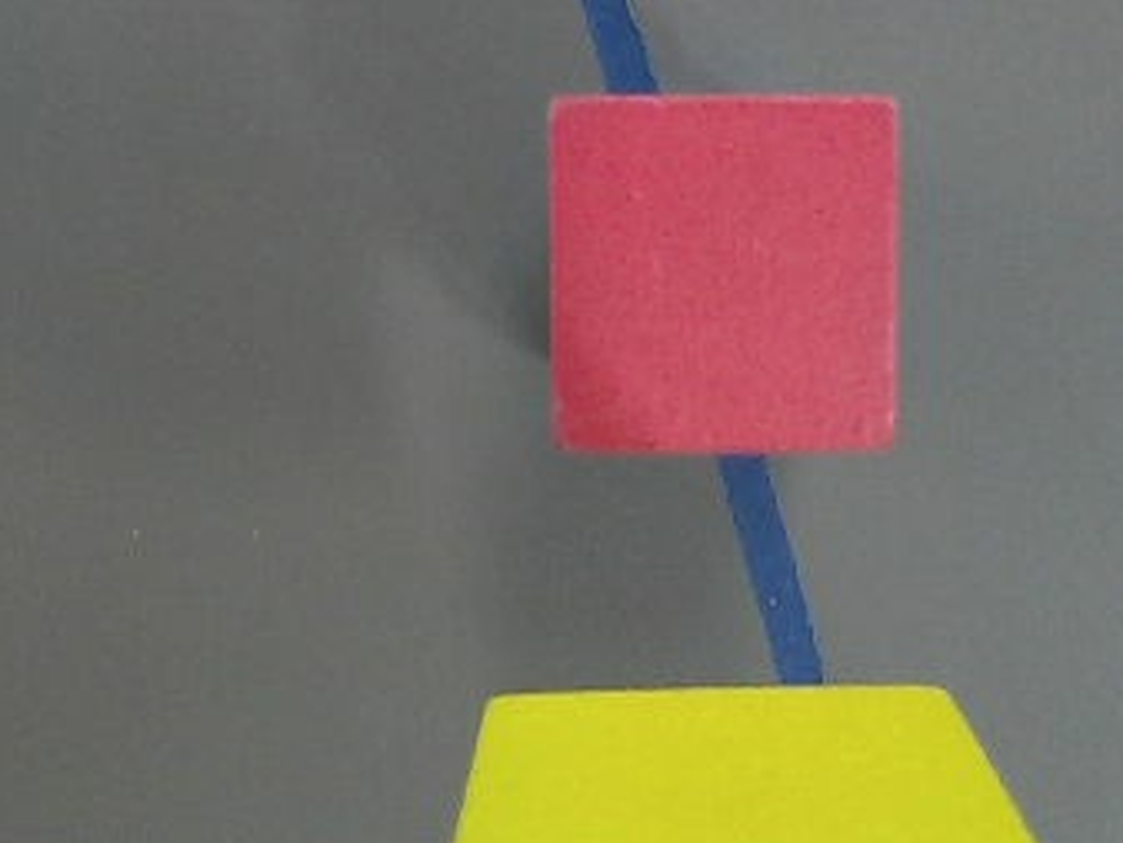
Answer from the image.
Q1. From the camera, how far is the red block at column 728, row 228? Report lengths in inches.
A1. Maybe 8.8 in.

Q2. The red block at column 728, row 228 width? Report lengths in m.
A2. Close to 0.050 m.

